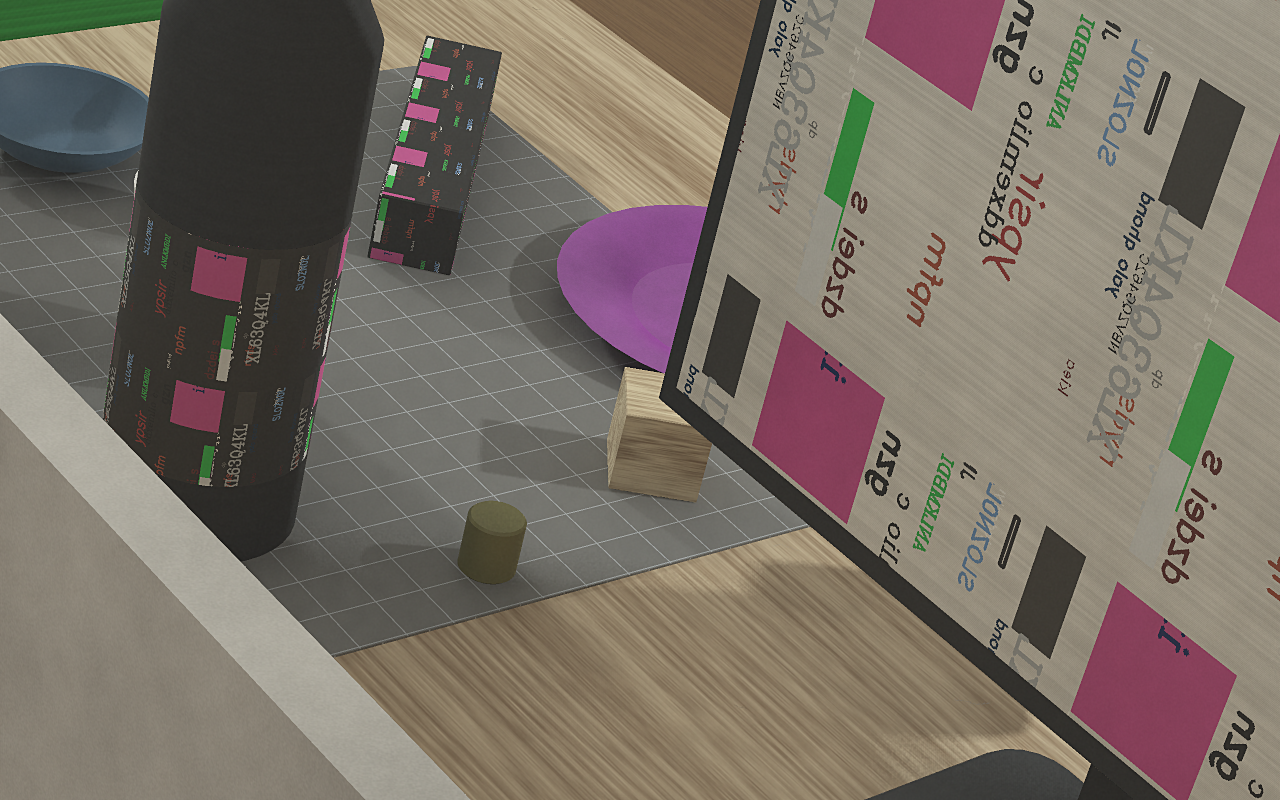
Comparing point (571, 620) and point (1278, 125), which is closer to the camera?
point (1278, 125)

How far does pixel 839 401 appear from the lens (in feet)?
3.984

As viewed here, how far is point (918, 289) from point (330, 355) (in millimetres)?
379

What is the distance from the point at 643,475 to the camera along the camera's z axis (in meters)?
1.399

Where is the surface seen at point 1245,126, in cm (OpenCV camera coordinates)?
(20.4, -9.2, 103.2)

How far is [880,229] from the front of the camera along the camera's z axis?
1.177 m

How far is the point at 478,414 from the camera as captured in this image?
1433 millimetres

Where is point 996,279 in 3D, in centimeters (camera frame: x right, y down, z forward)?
(13.2, -4.5, 113.5)

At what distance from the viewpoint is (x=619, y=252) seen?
1572 millimetres

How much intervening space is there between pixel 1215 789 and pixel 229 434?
42.5 centimetres

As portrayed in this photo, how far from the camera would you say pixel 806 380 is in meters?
1.227

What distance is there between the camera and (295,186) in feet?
3.929

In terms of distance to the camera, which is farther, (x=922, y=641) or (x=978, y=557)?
(x=922, y=641)

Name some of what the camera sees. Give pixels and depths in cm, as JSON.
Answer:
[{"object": "cylinder", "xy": [492, 542], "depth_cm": 130.7}, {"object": "bowl", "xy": [69, 117], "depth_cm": 158.0}]

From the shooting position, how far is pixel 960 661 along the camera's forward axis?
134.8 centimetres

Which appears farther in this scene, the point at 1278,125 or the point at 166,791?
the point at 1278,125

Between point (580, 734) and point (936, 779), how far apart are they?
0.484 feet

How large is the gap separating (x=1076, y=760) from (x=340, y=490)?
0.343 metres
